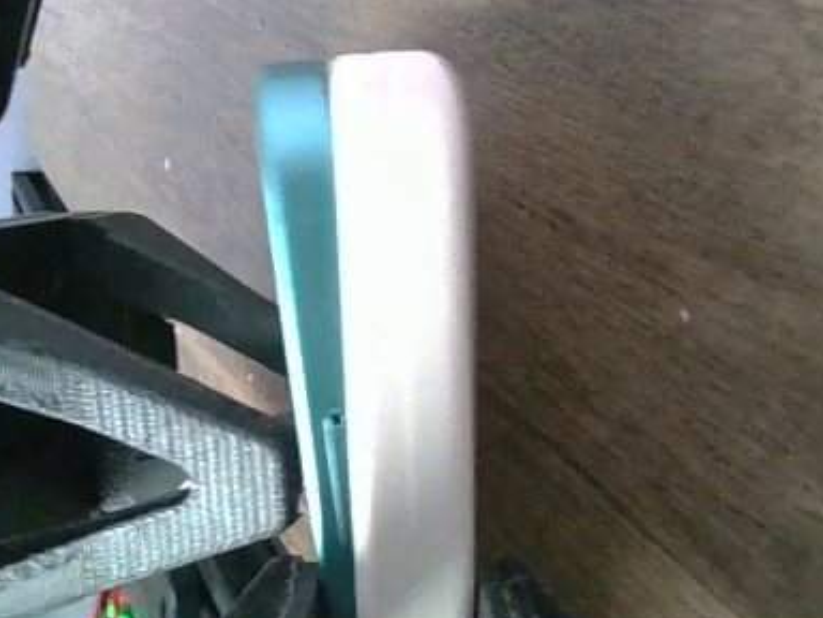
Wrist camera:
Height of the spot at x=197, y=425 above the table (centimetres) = 4.7
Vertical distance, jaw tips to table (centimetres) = 3.7
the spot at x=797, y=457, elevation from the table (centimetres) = 0.0
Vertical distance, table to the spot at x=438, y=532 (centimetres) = 4.2
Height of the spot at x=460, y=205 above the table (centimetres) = 4.0
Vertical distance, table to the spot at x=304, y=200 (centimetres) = 5.0
